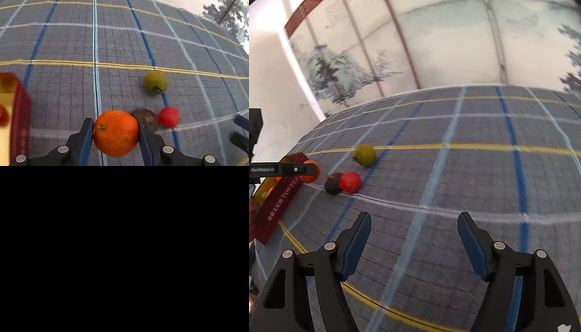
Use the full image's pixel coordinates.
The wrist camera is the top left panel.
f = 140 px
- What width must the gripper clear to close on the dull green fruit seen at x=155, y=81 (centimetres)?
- It's about 3.6cm across.
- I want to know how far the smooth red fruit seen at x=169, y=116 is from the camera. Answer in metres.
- 0.172m from the camera.
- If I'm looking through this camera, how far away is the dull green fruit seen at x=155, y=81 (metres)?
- 0.194m.
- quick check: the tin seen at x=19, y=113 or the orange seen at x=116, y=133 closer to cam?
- The orange.
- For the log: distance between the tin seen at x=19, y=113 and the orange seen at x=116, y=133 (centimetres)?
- Around 9.9cm, point to point.
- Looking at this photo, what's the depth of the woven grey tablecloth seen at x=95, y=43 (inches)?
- Roughly 9.9in from the viewpoint.
